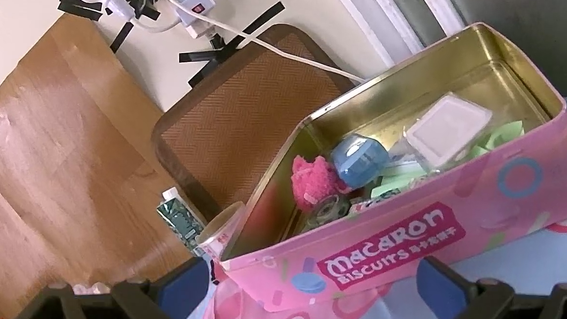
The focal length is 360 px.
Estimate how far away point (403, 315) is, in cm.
22.3
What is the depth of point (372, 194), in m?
0.344
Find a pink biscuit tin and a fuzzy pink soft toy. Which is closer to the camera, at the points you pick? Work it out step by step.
Pink biscuit tin: at (531, 182), depth ≈ 18.4 cm
Fuzzy pink soft toy: at (316, 181), depth ≈ 39.1 cm
Compare the depths: 18.4 < 39.1
Answer: pink biscuit tin
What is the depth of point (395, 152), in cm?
35.9
